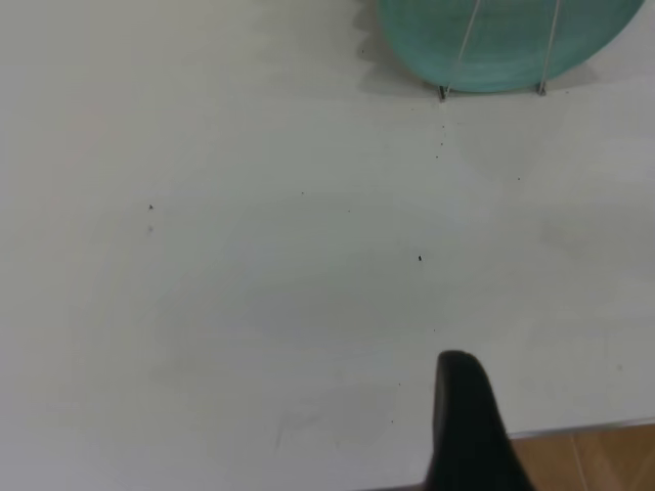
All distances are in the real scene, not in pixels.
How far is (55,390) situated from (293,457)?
17.2cm

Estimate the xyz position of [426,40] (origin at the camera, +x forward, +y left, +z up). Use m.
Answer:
(0.503, -0.073, 0.170)

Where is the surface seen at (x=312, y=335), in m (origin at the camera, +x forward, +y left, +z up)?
(0.446, 0.016, -0.059)

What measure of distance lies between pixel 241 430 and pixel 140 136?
261 millimetres

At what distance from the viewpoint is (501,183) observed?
49.3 centimetres

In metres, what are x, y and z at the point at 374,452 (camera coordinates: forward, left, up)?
(0.409, -0.026, -0.130)

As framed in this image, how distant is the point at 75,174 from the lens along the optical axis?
514mm

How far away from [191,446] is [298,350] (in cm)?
9.4

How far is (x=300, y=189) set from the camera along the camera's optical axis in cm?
49.9

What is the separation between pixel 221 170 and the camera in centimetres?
51.0

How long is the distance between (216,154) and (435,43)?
0.651ft

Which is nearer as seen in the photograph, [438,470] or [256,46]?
[438,470]

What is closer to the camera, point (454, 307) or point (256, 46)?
point (454, 307)

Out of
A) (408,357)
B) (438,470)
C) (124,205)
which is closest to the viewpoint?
(438,470)

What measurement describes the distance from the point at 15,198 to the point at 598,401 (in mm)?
460

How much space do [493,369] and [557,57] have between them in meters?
0.257

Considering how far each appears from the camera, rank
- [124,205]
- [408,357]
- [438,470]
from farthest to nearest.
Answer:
[124,205] → [408,357] → [438,470]

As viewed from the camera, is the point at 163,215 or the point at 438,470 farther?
the point at 163,215

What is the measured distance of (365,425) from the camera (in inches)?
16.42

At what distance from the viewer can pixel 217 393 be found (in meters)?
0.431

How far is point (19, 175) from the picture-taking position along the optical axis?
0.516 meters

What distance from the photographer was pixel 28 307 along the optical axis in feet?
1.524

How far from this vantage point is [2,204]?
504 mm
